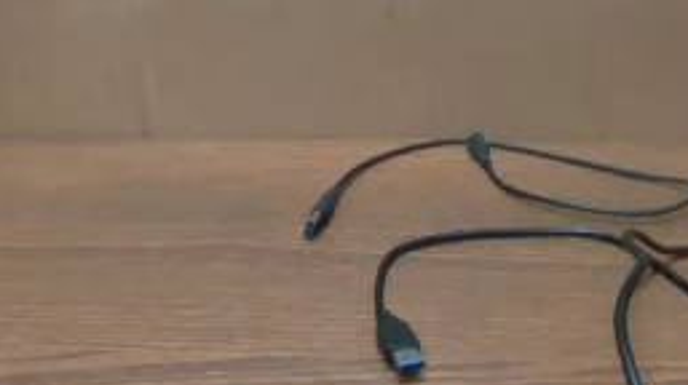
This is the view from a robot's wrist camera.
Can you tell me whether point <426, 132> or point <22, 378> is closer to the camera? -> point <22, 378>
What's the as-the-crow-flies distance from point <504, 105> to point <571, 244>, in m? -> 0.155
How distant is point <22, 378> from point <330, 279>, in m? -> 0.162
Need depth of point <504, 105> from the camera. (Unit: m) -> 0.623
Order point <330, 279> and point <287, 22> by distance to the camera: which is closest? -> point <330, 279>
